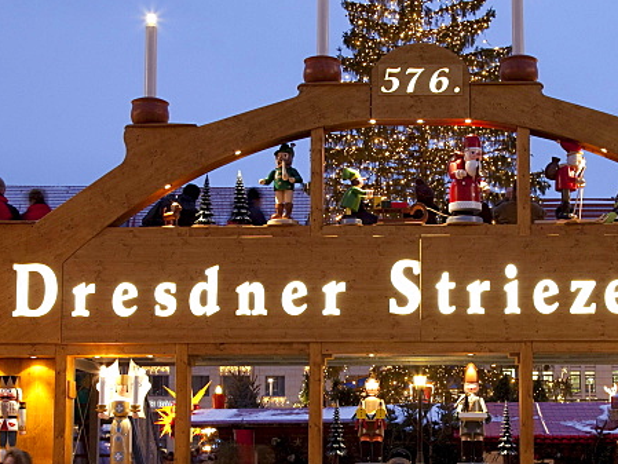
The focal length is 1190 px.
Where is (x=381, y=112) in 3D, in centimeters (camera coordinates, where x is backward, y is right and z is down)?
(-1226, 75, -122)

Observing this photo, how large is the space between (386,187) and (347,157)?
142 centimetres

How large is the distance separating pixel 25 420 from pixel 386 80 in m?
5.27

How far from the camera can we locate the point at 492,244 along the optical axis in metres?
12.1

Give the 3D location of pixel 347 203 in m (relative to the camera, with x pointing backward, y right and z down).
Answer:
(-12.60, 0.41, -0.30)

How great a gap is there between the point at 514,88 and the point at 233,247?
10.8 feet

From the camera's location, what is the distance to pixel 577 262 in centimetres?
1195

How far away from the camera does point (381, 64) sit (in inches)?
486

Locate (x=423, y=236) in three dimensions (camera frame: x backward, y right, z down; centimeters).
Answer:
(-1220, 117, 4)

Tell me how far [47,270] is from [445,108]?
4408 mm

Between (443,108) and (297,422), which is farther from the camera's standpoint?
(297,422)

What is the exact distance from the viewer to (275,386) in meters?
61.2

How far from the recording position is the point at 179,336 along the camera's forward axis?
12.3 metres

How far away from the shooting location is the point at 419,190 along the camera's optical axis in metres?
14.2

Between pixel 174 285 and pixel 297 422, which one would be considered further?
pixel 297 422

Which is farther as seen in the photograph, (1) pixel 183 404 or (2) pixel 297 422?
(2) pixel 297 422

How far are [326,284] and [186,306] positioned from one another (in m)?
1.45

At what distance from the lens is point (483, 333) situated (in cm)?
1193

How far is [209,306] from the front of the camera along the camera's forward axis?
12313 millimetres

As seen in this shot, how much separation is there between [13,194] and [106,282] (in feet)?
196

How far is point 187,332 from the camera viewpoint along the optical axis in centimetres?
1230
